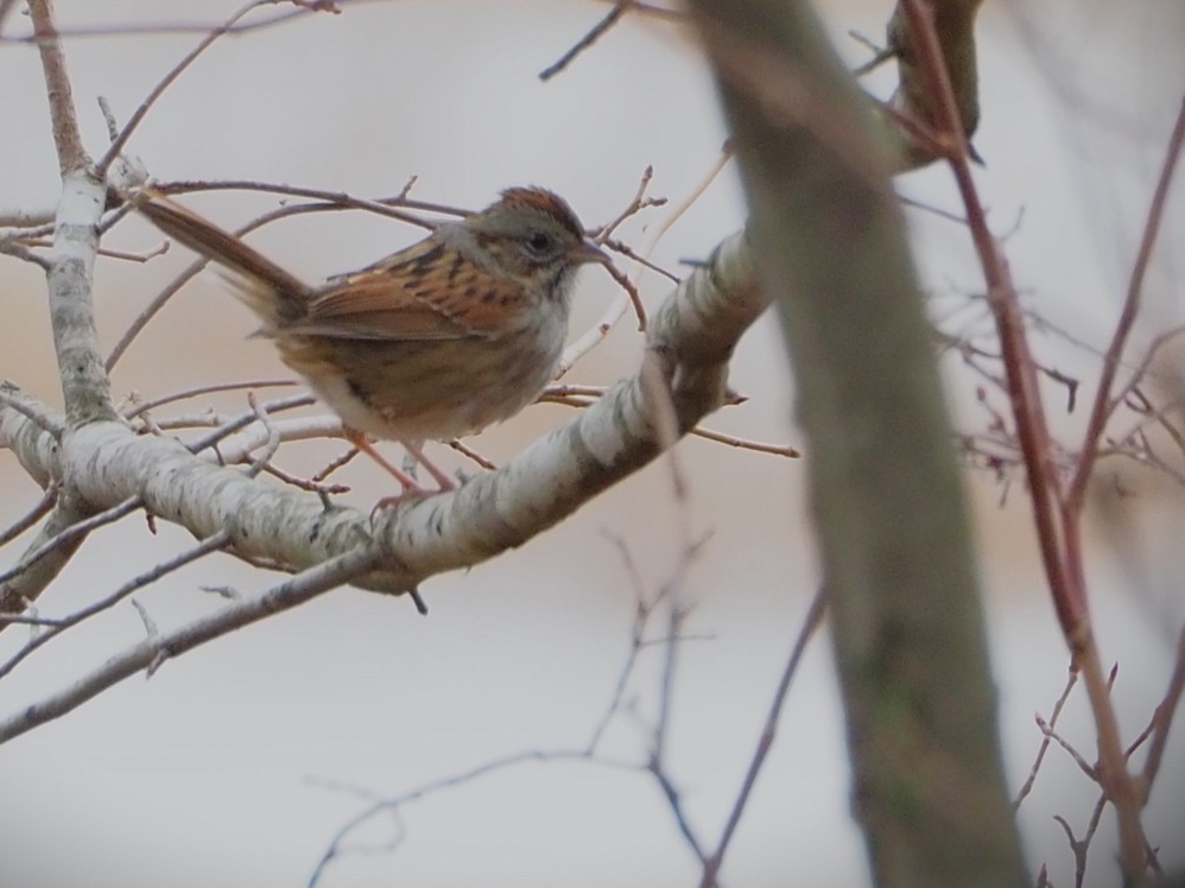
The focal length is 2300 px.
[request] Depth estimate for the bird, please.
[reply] The bird has a depth from the camera of 22.9in.
